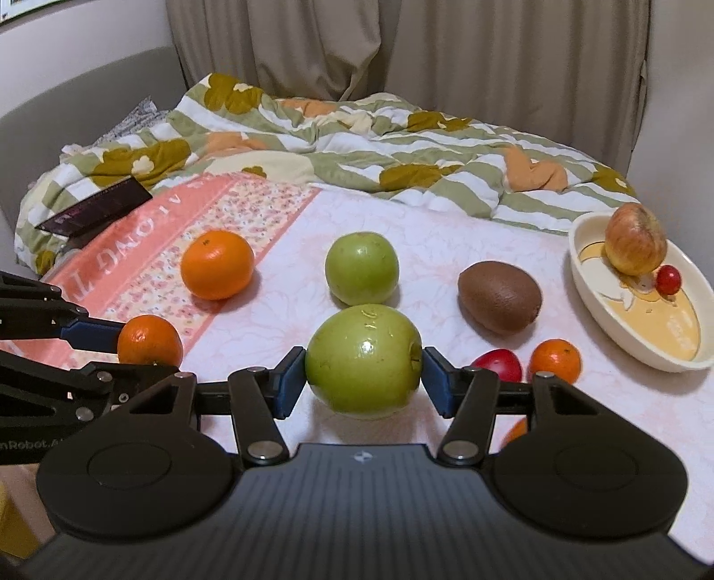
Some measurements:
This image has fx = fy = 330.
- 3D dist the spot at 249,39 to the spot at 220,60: 194 mm
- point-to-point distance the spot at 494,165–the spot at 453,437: 798 mm
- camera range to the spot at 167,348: 143 mm
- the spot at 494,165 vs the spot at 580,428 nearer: The spot at 580,428
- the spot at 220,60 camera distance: 1242 mm
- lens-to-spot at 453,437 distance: 62 mm
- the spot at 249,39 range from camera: 1156 mm
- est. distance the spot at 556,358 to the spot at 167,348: 217 mm
